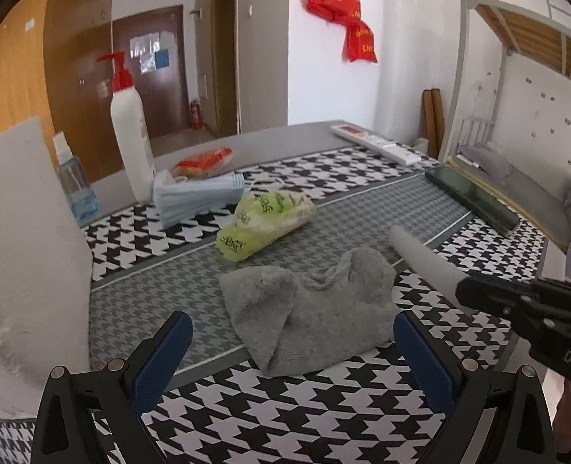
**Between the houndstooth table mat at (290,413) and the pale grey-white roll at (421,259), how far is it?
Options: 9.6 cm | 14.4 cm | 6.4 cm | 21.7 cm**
14.4 cm

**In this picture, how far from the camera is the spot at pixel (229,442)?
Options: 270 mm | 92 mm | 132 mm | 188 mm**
92 mm

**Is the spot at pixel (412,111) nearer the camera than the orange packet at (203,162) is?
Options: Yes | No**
No

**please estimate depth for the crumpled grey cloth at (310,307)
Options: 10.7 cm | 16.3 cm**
16.3 cm

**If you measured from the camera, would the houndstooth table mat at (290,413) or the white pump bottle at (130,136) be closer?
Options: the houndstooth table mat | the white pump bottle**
the houndstooth table mat

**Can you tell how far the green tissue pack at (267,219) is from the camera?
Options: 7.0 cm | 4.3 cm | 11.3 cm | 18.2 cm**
18.2 cm

